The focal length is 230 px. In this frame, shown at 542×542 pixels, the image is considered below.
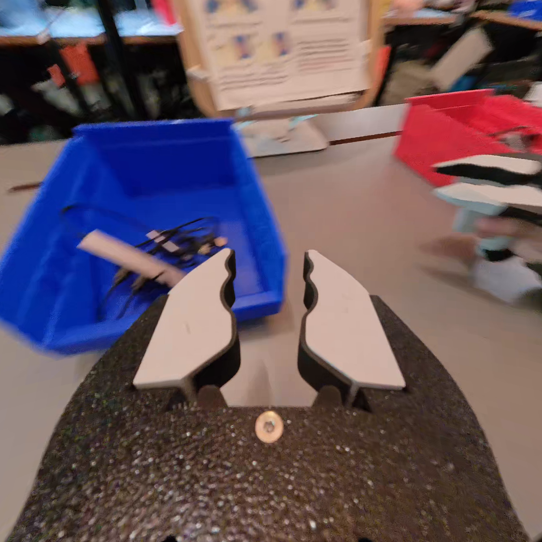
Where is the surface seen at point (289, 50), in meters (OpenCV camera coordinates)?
(0.028, -0.345, 0.355)

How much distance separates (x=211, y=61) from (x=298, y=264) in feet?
1.040

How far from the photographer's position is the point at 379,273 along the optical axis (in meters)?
0.307

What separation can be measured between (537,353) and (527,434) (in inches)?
3.75

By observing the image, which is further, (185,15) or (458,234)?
(458,234)

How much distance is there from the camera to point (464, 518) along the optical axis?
0.124 feet

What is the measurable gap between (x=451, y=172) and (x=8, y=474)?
0.494 m

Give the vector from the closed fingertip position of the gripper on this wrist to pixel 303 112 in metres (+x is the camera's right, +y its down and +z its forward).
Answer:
(0.058, -0.267, 0.255)

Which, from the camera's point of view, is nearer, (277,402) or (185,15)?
(277,402)

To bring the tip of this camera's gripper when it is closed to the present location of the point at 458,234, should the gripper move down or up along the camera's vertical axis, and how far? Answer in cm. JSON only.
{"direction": "up", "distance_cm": 4.7}

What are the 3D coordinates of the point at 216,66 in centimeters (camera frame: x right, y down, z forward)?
(-7.8, -29.7, 32.9)

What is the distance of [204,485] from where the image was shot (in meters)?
0.041

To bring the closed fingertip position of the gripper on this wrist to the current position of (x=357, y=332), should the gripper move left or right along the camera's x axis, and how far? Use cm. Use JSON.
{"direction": "right", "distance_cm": 2.9}

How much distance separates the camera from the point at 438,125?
1.268 ft

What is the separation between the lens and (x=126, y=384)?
6.1 centimetres

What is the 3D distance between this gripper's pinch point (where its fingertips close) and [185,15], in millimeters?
381

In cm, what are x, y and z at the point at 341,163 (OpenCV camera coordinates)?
(14.7, -22.4, 47.5)

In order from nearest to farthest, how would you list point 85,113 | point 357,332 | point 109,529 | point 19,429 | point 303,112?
point 109,529 < point 357,332 < point 19,429 < point 303,112 < point 85,113

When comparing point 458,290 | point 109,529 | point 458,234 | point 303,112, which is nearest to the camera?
point 109,529

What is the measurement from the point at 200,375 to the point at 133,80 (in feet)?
2.805

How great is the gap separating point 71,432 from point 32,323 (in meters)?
0.190

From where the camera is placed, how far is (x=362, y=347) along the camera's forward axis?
71mm

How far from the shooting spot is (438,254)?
331 millimetres

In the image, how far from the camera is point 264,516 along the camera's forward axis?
0.125 ft

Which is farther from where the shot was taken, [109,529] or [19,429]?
[19,429]

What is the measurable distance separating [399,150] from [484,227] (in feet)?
1.025

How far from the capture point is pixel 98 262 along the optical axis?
0.273 meters
